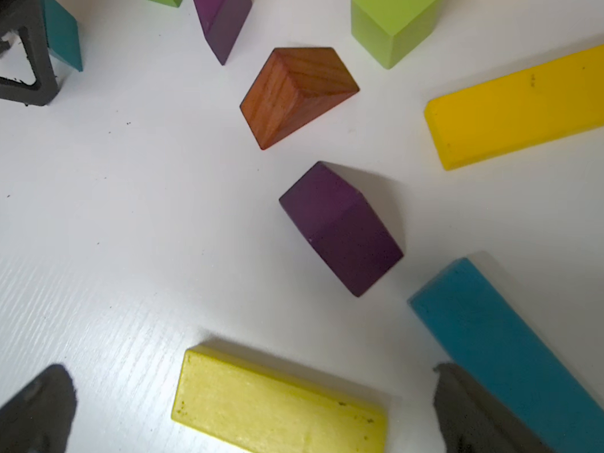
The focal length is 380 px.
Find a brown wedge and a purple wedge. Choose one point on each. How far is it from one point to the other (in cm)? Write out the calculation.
Brown wedge: at (294, 93), depth ≈ 17.8 cm
Purple wedge: at (340, 226), depth ≈ 16.2 cm
Difference across the image ≈ 5.8 cm
Depth difference = 17.8 − 16.2 = 1.6 cm
Total distance = √(difference across the image² + depth difference²) = √(5.8² + 1.6²) = 6.0 cm
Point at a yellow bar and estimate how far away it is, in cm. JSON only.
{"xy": [277, 423], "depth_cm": 16.1}
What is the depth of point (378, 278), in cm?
17.6
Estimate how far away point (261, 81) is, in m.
0.20
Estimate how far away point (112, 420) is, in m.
0.19
